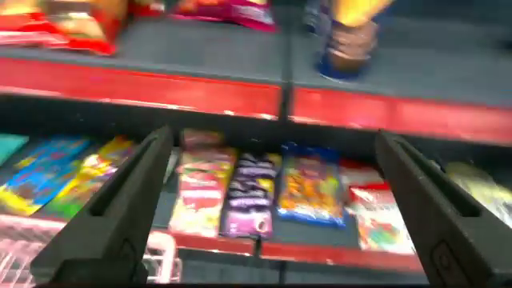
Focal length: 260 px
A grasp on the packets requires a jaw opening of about twelve centimetres.
